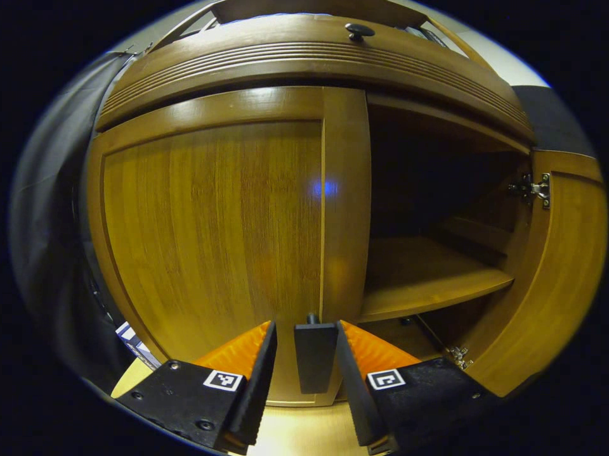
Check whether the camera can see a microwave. Nope.
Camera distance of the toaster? Can't see any toaster.
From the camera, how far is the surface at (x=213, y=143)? 11.4 centimeters.
